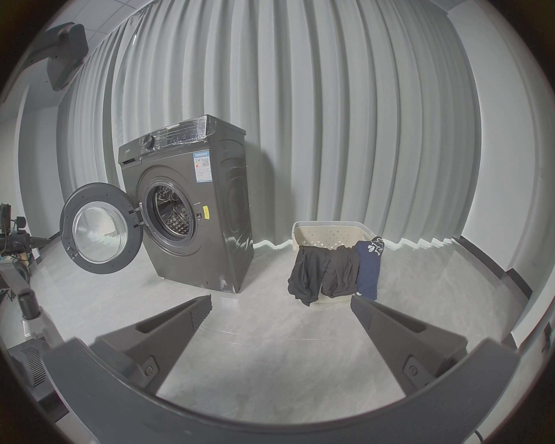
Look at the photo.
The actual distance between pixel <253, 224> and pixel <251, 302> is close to 580 millimetres.
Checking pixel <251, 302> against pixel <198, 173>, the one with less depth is pixel <198, 173>.
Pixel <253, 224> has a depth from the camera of 1140 millimetres.
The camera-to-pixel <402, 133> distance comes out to 819 millimetres.
